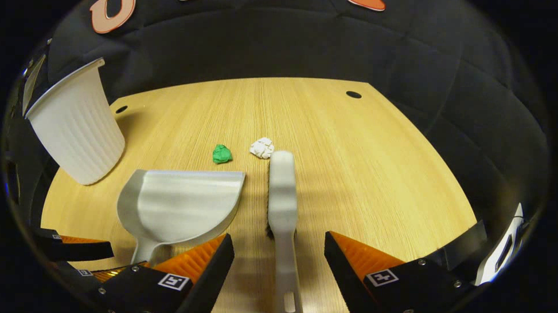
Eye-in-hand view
[request] Pixel 350,150 nearer to the lens than pixel 274,278?
1. No
2. Yes
[reply] 1
[request] Pixel 222,157 is how far from the camera?
1. 15.6 centimeters
2. 55.6 centimeters
3. 29.5 centimeters
[reply] 3
[request] Estimate the distance between the camera and pixel 170,56.
1. 9.0 centimeters
2. 43.1 centimeters
3. 19.7 centimeters
[reply] 2
[request] Judge whether pixel 248,46 lies more than 20 centimeters away from the camera.
1. No
2. Yes
[reply] 2
